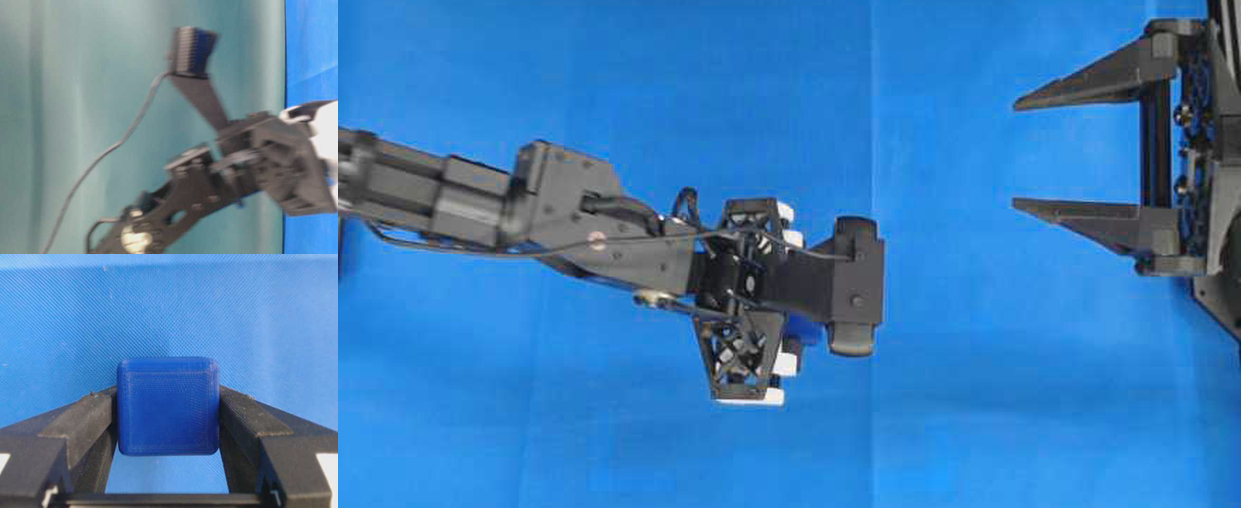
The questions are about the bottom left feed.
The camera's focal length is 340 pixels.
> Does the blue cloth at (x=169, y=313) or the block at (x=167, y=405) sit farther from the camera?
blue cloth
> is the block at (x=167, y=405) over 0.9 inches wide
yep
